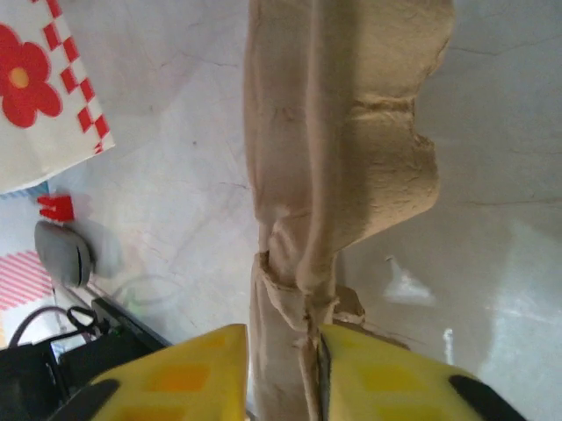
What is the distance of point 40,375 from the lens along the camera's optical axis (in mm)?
279

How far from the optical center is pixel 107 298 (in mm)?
403

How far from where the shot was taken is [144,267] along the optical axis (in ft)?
1.042

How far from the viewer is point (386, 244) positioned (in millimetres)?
147

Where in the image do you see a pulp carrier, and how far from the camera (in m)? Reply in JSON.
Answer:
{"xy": [342, 158], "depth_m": 0.088}

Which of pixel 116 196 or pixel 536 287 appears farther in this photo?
pixel 116 196

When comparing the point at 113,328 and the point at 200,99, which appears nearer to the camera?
the point at 200,99

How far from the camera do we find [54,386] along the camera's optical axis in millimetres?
285

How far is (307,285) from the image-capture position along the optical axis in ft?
0.301

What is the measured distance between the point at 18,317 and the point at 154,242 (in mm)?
432

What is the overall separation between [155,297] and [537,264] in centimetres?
28.7

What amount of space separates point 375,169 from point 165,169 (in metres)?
0.205

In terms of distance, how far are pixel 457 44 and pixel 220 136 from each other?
0.134m

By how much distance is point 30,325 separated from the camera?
1.863ft

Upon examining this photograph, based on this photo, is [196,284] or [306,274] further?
[196,284]

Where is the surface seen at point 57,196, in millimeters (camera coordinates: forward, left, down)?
(432, 277, -19)

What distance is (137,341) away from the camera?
341 millimetres

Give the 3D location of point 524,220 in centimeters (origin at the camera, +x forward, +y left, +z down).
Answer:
(11.2, -8.1, 0.3)
